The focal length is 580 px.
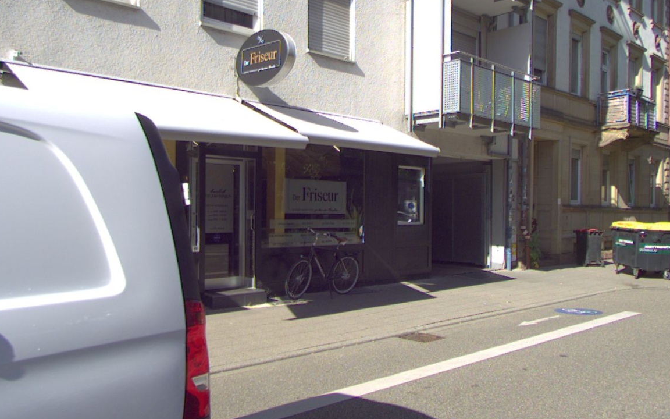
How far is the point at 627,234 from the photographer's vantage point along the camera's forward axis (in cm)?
1539

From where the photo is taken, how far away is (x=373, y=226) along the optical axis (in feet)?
37.9

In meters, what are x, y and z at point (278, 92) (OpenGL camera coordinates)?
(-0.97, 1.92, -9.83)

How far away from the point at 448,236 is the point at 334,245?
21.7 ft

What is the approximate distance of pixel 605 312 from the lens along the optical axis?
959 cm

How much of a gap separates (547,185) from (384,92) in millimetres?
7882

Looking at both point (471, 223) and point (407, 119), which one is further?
point (471, 223)

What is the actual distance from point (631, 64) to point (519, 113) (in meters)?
10.7

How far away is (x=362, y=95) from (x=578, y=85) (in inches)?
419

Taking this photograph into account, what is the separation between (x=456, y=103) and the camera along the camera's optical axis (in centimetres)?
1141

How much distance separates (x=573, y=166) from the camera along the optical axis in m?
17.8

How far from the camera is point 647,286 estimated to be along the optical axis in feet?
44.1

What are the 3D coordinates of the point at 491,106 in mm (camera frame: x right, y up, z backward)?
(3162, 2019, -12086)

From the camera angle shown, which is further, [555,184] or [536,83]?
[555,184]

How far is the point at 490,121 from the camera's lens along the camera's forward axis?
12.3 metres

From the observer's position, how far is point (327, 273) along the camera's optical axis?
10.1 m

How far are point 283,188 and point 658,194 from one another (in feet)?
62.9

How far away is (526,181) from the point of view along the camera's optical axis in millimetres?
15681

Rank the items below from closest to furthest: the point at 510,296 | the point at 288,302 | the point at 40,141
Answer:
the point at 40,141
the point at 288,302
the point at 510,296

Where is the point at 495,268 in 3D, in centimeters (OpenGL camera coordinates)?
(399, -142, -1486)

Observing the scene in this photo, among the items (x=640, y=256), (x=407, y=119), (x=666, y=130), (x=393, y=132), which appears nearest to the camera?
(x=393, y=132)

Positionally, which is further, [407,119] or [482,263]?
[482,263]

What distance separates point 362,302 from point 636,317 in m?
4.11
